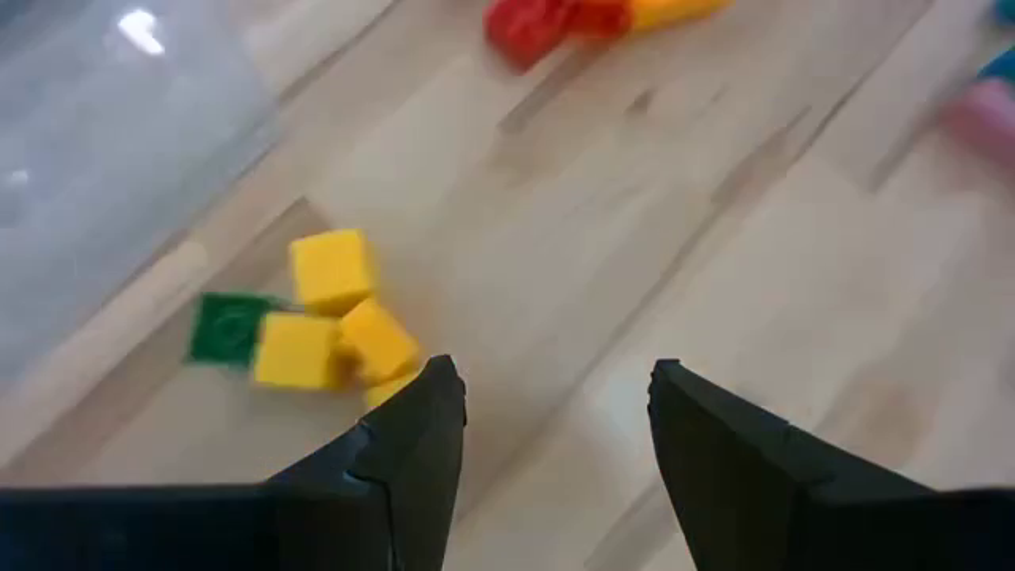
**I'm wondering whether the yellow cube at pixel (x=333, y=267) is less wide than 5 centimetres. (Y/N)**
Y

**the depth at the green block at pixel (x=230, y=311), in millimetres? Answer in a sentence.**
The depth of the green block at pixel (x=230, y=311) is 225 millimetres.

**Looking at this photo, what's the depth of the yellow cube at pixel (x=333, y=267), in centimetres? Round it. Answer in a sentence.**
The distance between the lens and the yellow cube at pixel (x=333, y=267) is 22 centimetres.

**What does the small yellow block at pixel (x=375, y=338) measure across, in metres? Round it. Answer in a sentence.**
In reality, the small yellow block at pixel (x=375, y=338) is 0.02 metres wide.

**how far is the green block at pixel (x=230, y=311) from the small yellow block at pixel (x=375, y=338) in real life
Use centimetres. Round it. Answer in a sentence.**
A straight line from the small yellow block at pixel (x=375, y=338) to the green block at pixel (x=230, y=311) would be 7 centimetres long.

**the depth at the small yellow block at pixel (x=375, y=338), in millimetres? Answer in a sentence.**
In this image, the depth of the small yellow block at pixel (x=375, y=338) is roughly 216 millimetres.

